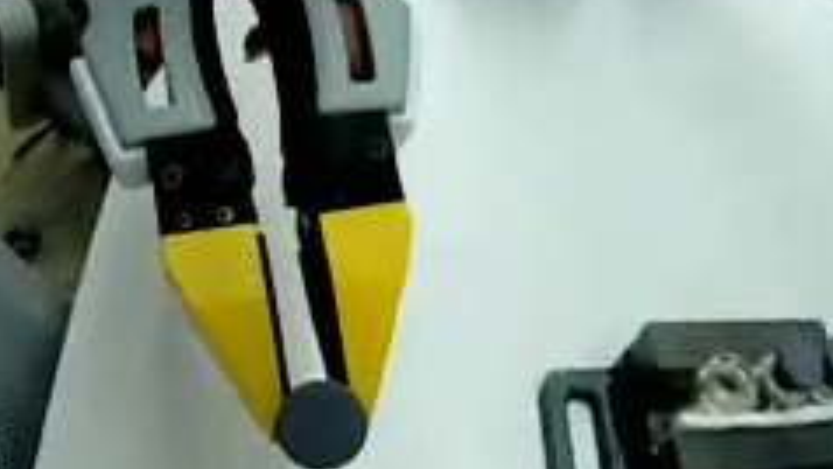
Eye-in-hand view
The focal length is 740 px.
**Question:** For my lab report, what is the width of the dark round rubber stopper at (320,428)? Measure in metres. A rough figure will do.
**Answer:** 0.02 metres

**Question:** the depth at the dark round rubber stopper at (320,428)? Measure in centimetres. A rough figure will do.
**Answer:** 15 centimetres

